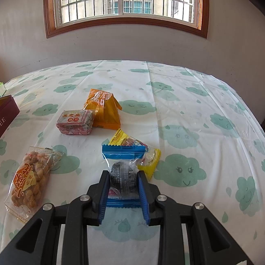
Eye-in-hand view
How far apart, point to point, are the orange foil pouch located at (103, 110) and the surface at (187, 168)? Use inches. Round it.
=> That's roughly 5 inches.
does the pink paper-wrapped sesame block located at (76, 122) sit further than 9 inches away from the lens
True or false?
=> false
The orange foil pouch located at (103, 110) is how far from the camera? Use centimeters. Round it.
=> Roughly 17 centimeters.
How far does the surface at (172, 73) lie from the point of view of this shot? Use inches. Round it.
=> The surface at (172, 73) sits about 15 inches away.
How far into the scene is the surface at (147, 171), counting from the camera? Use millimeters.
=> About 126 millimeters.
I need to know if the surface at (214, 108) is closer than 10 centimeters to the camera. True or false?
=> false
